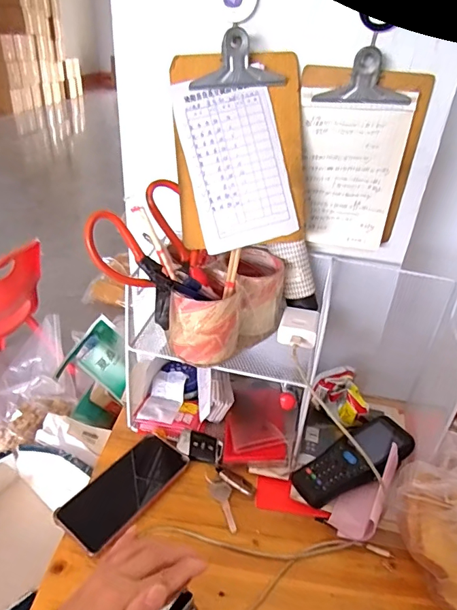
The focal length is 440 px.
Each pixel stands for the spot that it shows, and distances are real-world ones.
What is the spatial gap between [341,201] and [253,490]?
15.10 inches

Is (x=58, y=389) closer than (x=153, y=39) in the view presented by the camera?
No

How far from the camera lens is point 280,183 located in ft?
1.635

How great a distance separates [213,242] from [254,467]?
300mm

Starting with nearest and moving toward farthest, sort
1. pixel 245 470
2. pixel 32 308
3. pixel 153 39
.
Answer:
pixel 153 39 < pixel 245 470 < pixel 32 308

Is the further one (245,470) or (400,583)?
(245,470)

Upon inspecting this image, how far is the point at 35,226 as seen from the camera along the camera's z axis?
7.723 ft

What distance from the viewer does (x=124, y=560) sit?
0.358 metres

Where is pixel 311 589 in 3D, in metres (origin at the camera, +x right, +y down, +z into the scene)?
(0.089, 0.304, 0.469)

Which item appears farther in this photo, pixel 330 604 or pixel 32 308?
pixel 32 308

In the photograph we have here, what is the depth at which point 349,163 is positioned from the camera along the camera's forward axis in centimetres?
52.7

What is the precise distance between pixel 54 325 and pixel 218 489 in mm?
753

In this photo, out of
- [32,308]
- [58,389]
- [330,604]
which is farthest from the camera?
[32,308]

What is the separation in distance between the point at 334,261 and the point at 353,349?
158 mm

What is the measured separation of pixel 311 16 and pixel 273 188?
188 millimetres

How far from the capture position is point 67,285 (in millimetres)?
1865

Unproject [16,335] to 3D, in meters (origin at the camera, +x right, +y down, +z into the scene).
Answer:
(-0.697, 0.100, 1.442)

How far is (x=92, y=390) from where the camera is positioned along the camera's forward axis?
3.482 feet

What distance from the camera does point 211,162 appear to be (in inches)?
19.27

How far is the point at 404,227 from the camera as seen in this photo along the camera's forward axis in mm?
572

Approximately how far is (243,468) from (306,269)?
276mm

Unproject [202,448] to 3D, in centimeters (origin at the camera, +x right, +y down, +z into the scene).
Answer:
(-3.5, 19.5, 59.3)

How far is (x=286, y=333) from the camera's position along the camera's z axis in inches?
22.32
